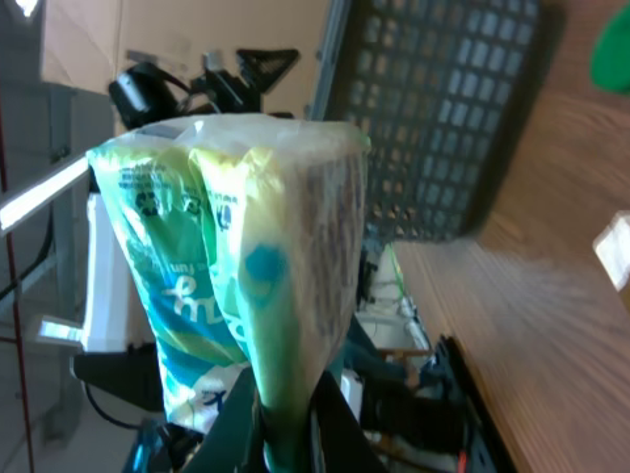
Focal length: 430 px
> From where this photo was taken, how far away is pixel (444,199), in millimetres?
About 596 millimetres.
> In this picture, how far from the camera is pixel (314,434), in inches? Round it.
About 3 inches.
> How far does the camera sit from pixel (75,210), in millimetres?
About 3292 millimetres.
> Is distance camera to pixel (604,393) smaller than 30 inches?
Yes.
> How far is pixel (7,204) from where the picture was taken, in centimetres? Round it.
About 227 centimetres.
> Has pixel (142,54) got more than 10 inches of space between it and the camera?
Yes.
